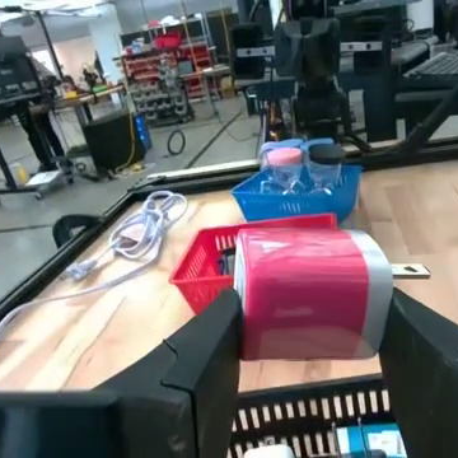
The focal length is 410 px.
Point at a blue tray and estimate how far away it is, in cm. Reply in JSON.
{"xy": [262, 205], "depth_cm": 54.3}
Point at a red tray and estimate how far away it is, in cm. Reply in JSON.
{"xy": [216, 241], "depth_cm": 46.2}
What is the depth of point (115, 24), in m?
4.624
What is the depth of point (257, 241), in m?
0.101
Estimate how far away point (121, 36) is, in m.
4.683
